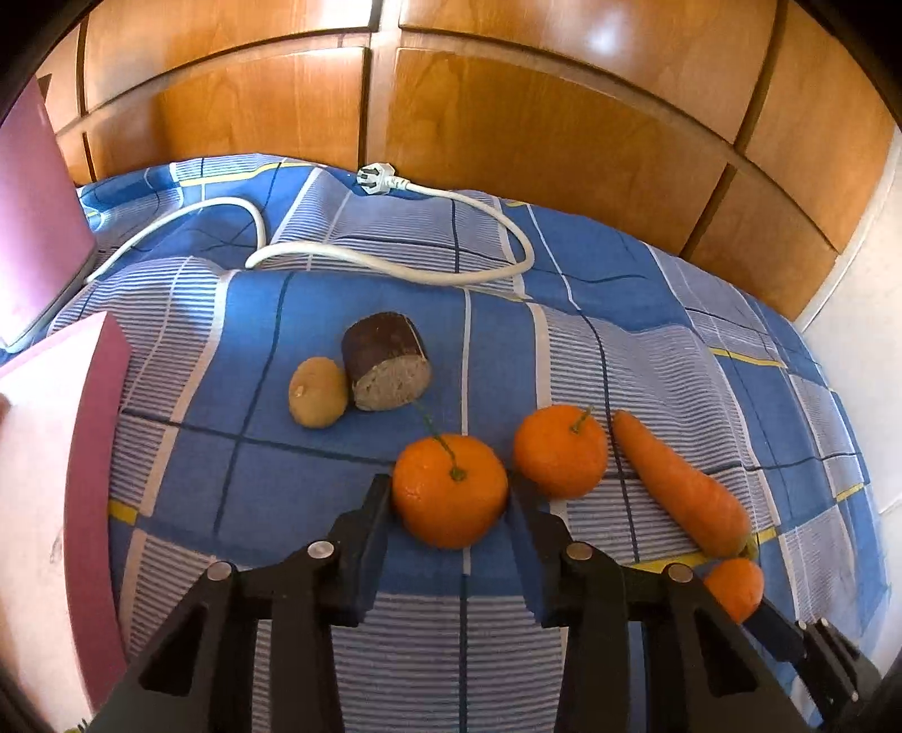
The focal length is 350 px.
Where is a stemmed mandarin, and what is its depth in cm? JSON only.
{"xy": [450, 490], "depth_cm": 10.0}
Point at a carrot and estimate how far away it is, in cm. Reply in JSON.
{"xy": [680, 482], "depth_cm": 13.0}
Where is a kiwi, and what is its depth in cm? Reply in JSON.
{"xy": [317, 391], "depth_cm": 12.7}
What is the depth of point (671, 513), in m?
0.132
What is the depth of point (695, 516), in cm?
12.1
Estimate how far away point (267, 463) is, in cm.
12.2
